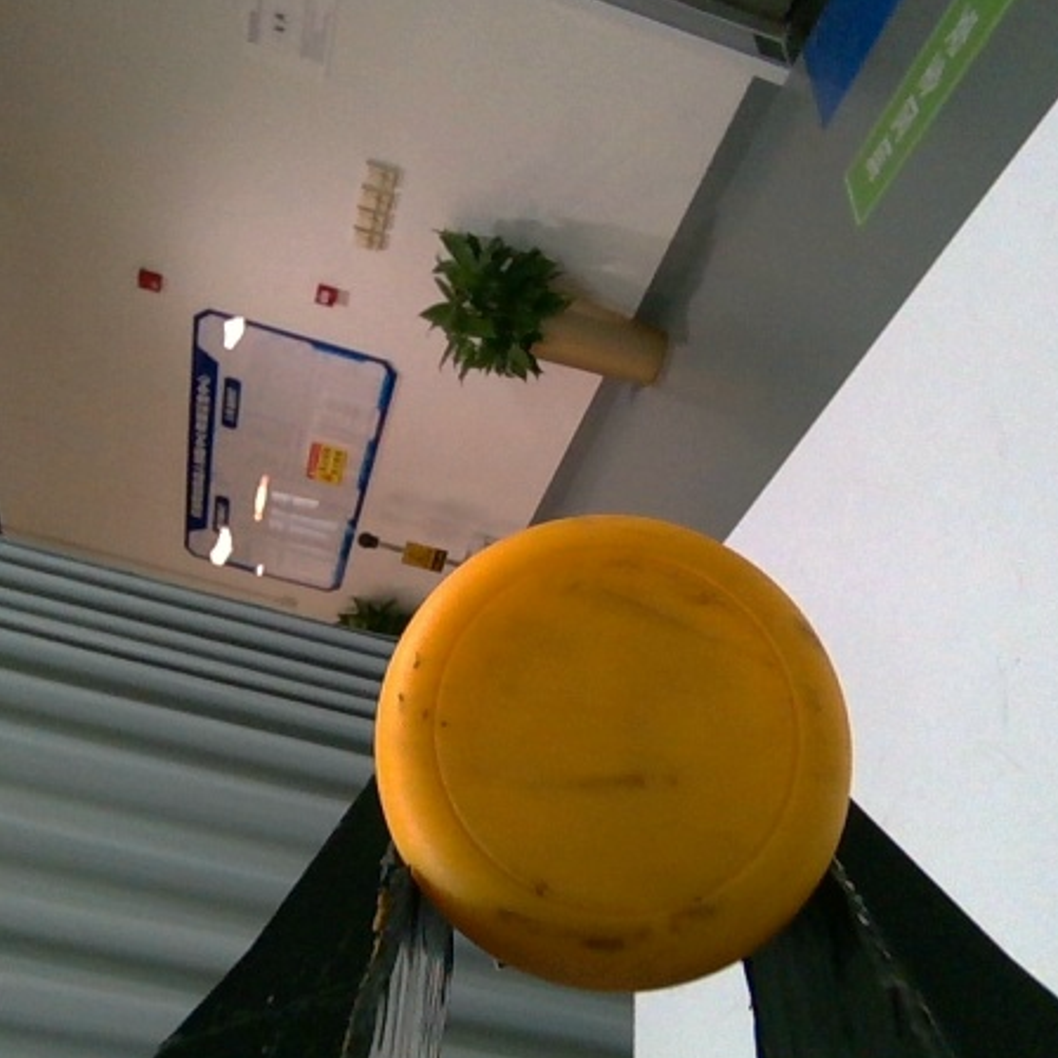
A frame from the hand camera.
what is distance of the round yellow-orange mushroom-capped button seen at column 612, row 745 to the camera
7.3 cm
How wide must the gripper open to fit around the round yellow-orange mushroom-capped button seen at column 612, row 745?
3.8 cm
